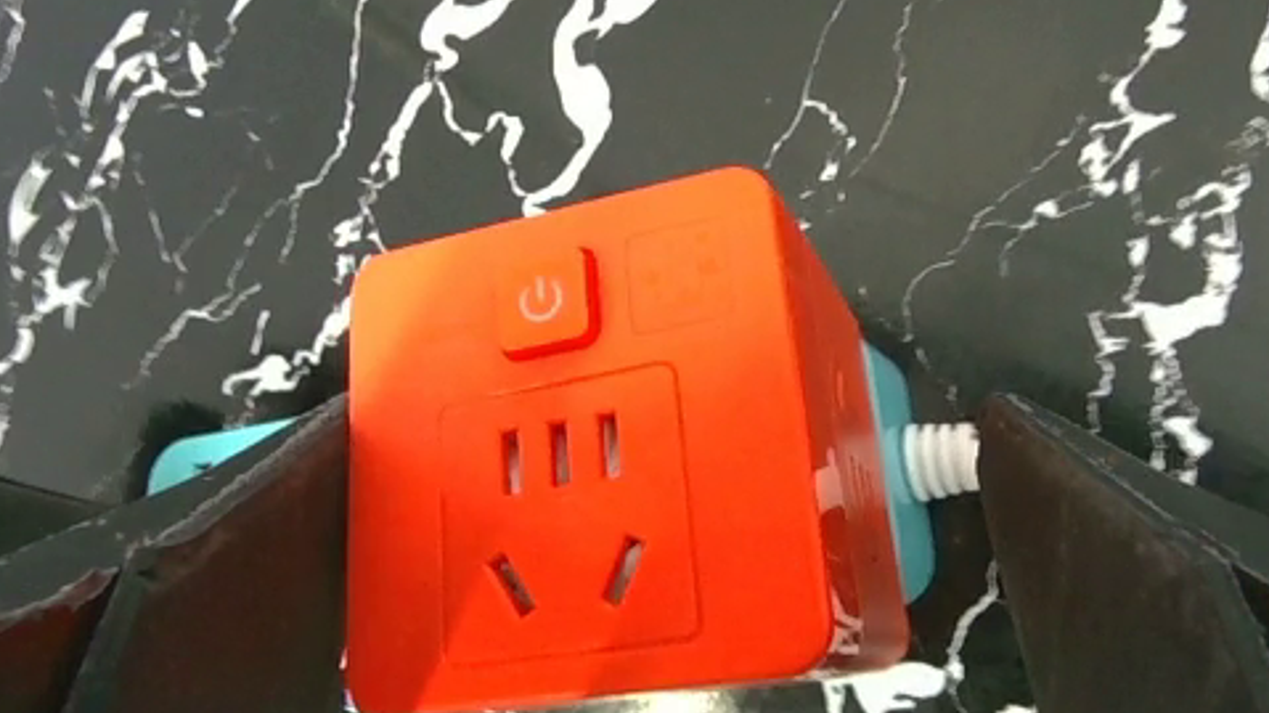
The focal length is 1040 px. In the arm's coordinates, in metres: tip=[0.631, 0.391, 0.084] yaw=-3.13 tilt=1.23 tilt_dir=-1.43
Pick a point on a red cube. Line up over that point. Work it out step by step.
Red cube: at (600, 462)
Spot straight below the gripper: (676, 422)
Error right in the image ≈ 0.007 m (measured in the arm's xy plane; from this camera angle, the point appears left of the landing spot)
Error up in the image ≈ -0.013 m
Image right, in the arm's axes = (cos(yaw), sin(yaw)) = (cos(-3.13), sin(-3.13)) = (-1.000, -0.012)
Image up, in the arm's axes = (-sin(yaw), cos(yaw)) = (0.012, -1.000)
Move = error right × image right + error up × image up = 0.007 × (-1.000, -0.012) + (-0.013) × (0.012, -1.000) = (-0.007, 0.013) m
Goal = tip + move = (0.631, 0.391) + (-0.007, 0.013) = (0.624, 0.404) m
Distance to move = √((-0.007)² + 0.013²) = 0.015 m
Already lined up (within 0.02 m)? 0.015 < 0.02, so yes
